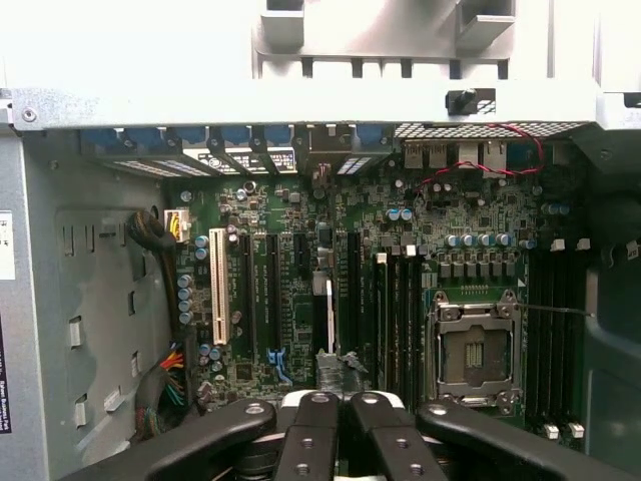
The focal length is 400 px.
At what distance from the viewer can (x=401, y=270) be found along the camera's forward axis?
11.92 inches

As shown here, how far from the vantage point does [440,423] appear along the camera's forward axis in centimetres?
9.6

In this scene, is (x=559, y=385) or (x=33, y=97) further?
(x=559, y=385)

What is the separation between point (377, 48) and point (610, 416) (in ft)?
1.09

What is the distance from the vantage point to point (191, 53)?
30.6 cm

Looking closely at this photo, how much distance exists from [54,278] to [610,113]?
251 mm

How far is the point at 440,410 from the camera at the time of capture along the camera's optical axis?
0.10 metres

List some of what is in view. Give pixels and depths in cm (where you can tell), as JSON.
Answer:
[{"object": "CPU socket", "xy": [473, 350], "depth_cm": 31.2}, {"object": "motherboard", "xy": [300, 216], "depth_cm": 30.2}, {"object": "gpu", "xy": [340, 367]}]

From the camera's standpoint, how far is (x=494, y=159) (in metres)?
0.27

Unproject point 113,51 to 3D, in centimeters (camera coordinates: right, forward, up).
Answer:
(-16.0, 30.3, 15.0)

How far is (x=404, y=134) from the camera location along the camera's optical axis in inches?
9.89

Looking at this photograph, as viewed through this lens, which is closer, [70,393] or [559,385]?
[70,393]

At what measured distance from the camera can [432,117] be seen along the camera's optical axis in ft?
0.50

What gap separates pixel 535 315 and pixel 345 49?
0.26 m

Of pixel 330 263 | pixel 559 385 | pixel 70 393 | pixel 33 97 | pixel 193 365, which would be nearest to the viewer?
pixel 33 97

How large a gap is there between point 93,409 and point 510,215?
0.998 ft

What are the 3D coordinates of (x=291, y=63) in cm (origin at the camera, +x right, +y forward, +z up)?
(-2.2, 31.0, 14.3)

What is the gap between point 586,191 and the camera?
30.4 centimetres
